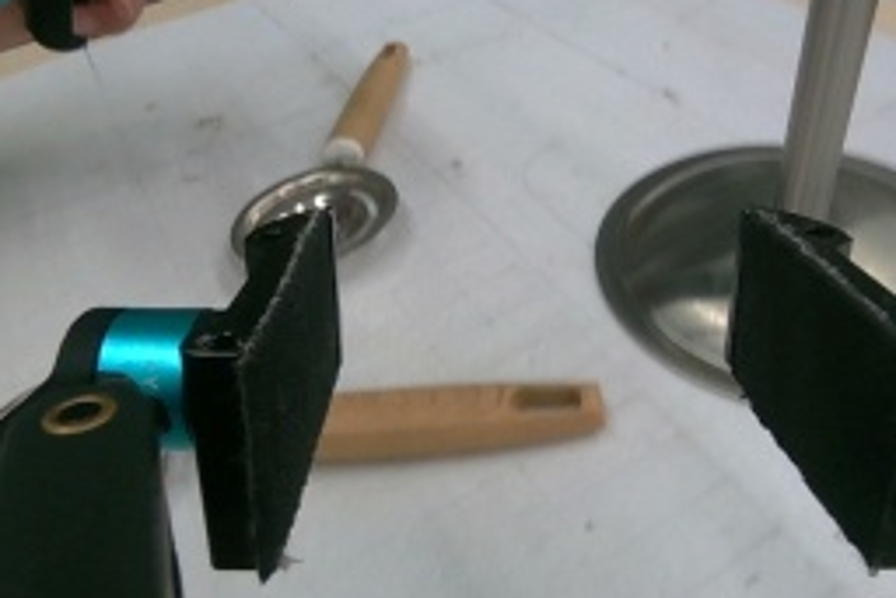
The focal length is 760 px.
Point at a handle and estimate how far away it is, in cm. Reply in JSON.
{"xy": [449, 421], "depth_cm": 23.2}
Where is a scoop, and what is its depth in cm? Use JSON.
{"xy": [341, 187], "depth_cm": 34.7}
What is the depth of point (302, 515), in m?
0.23
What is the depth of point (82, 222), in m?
0.38
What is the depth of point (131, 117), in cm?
45.4
